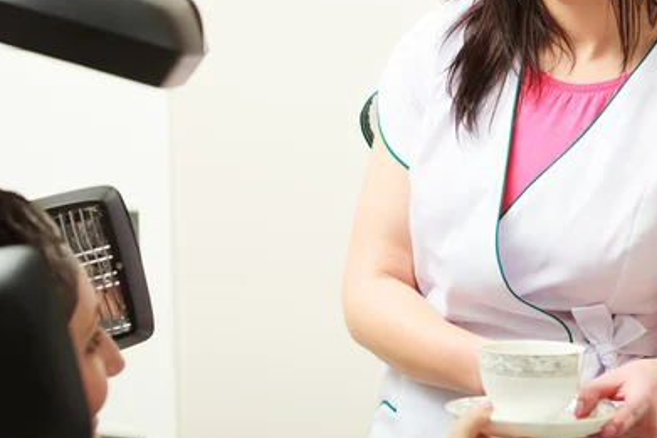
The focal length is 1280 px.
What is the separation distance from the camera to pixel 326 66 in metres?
2.52

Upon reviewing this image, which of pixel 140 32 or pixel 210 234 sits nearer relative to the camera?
pixel 140 32

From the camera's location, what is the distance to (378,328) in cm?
138

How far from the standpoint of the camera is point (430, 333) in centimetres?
132

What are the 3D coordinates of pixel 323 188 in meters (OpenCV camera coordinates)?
(-0.01, -0.06, 2.56)

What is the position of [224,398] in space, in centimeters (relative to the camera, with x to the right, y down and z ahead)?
(-22, 38, 270)

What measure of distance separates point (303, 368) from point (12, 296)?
2.08 meters

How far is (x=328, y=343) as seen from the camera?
2597 mm

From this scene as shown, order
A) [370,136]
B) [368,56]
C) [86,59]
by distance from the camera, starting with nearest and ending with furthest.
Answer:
[86,59] → [370,136] → [368,56]

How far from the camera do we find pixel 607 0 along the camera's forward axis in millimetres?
1404

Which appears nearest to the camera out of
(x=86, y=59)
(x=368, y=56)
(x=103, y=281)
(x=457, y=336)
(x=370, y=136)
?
(x=86, y=59)

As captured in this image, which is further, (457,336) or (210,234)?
(210,234)

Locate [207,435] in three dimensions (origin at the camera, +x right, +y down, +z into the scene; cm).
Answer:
(-26, 46, 272)

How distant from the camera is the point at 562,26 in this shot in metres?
1.44

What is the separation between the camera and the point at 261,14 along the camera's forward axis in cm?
257

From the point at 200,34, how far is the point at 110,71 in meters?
0.05

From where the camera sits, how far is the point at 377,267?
144 cm

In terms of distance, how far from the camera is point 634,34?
1.40 m

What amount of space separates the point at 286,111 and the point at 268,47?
13 cm

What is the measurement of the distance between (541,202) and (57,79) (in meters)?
1.63

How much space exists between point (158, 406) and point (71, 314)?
1984mm

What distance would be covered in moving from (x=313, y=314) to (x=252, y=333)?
0.48 ft

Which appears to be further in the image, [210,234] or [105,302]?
[210,234]
